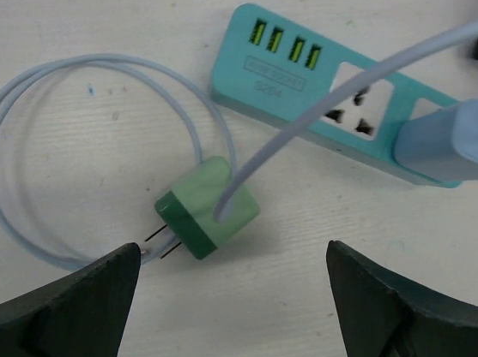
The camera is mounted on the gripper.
Q: Spin the picture half a turn in its own plane. Which side of the teal power strip is the plug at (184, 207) on then, left or right?
A: Right.
Q: Is pulling the teal power strip to the left in the photo a way to move it away from the plug?
A: No.
Q: Scanning this photo from bottom to top, which do you reach first, the teal power strip or the plug?
A: The plug.
